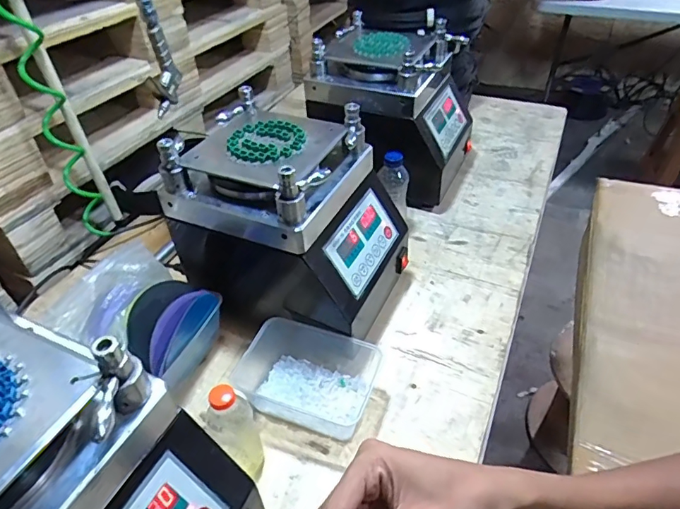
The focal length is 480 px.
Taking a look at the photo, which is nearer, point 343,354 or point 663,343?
point 343,354

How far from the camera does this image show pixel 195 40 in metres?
1.178

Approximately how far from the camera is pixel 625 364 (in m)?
0.846

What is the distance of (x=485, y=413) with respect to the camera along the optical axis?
0.636 meters

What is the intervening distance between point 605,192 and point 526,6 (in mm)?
1616

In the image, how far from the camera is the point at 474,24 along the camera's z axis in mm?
1081

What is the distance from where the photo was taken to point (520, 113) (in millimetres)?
1256

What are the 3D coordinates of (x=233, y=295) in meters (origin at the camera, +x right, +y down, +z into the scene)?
(-0.164, 0.063, 0.742)

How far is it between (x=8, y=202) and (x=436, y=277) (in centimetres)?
74.7

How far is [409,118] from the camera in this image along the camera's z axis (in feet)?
2.747

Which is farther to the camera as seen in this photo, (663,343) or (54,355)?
(663,343)

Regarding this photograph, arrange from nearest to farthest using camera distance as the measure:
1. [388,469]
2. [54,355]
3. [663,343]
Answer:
[388,469] < [54,355] < [663,343]

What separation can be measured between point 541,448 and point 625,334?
1.935 feet

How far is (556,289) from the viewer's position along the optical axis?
5.869 feet

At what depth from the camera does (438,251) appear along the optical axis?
2.864 feet

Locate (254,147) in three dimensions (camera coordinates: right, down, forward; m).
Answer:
(-0.109, -0.138, 0.616)

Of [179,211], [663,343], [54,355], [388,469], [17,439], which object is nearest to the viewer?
[388,469]

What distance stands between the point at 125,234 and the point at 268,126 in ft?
1.480

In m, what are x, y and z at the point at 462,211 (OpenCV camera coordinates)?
(0.247, -0.086, 0.960)

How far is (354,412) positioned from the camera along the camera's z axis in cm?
63.8

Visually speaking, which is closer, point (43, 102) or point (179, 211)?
point (179, 211)

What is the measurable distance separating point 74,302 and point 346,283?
35.3 cm

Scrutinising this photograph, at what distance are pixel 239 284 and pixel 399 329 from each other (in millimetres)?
254
